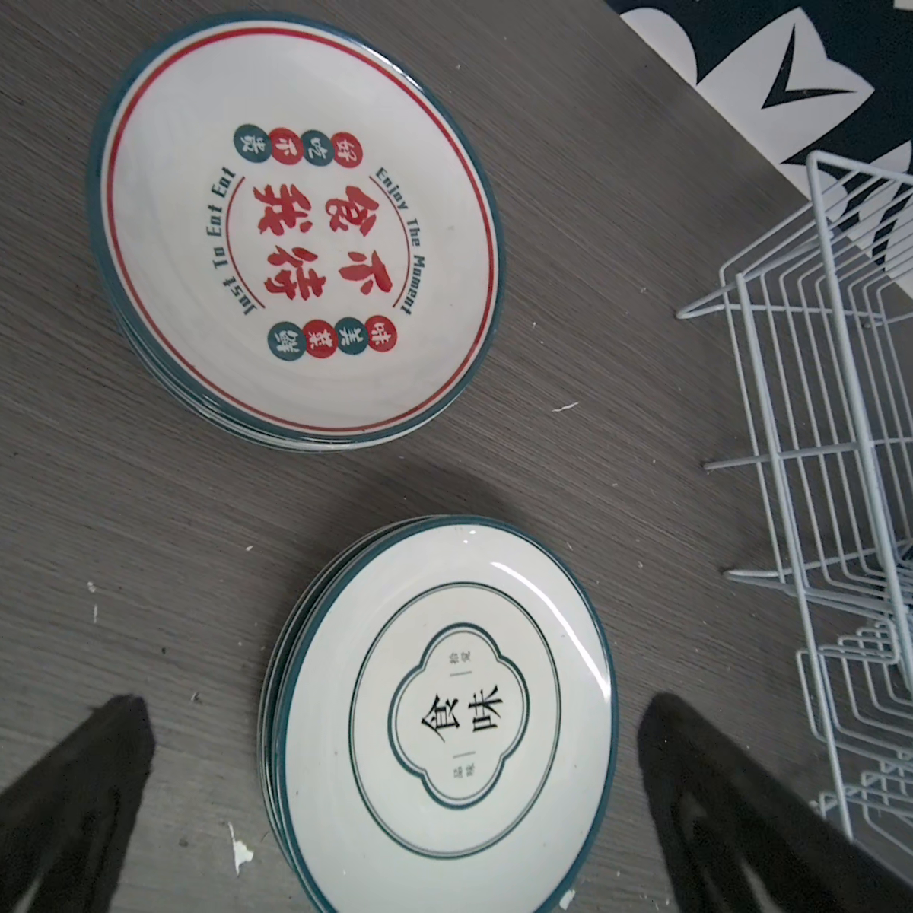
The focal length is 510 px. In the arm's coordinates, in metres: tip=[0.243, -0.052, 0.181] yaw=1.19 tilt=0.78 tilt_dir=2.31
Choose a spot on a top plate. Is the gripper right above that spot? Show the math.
Top plate: at (296, 233)
Spot straight below the gripper: (247, 626)
Offset right in the picture ≈ 0.008 m
Offset up in the picture ≈ 0.174 m
Picture right, in the arm's axes = (cos(yaw), sin(yaw)) = (cos(1.19), sin(1.19)) = (0.372, 0.928)
Picture up, in the arm's axes = (-sin(yaw), cos(yaw)) = (-0.928, 0.372)
Move = offset right × picture right + offset up × picture up = 0.008 × (0.372, 0.928) + 0.174 × (-0.928, 0.372) = (-0.158, 0.072) m
Goal = tip + move = (0.243, -0.052) + (-0.158, 0.072) = (0.085, 0.020) m
Length of the move = √((-0.158)² + 0.072²) = 0.174 m
Lined up (within 0.02 m)? 0.174 ≥ 0.02, so no
